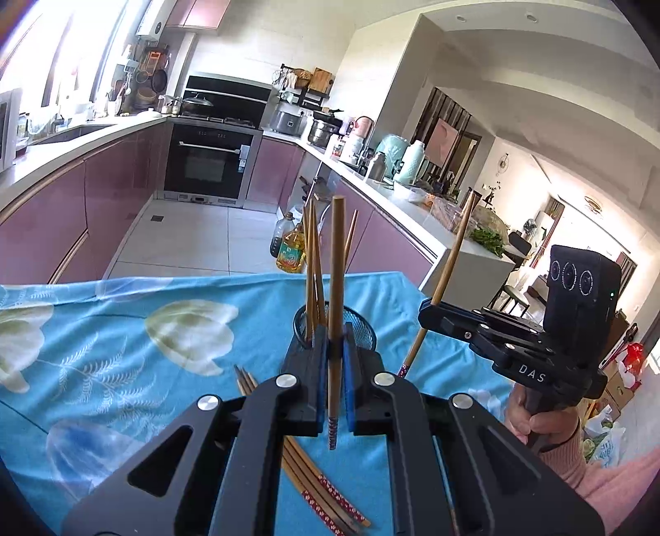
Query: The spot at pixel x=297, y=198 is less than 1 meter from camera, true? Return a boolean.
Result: false
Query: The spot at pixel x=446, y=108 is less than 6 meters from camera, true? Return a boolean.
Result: true
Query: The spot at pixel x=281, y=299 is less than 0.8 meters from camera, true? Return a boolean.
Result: true
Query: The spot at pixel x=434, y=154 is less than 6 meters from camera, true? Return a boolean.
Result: true
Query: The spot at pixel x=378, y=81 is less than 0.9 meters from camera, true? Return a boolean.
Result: false
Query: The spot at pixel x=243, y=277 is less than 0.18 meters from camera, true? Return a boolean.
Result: false
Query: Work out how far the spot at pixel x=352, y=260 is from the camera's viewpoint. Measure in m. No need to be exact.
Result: 1.2 meters
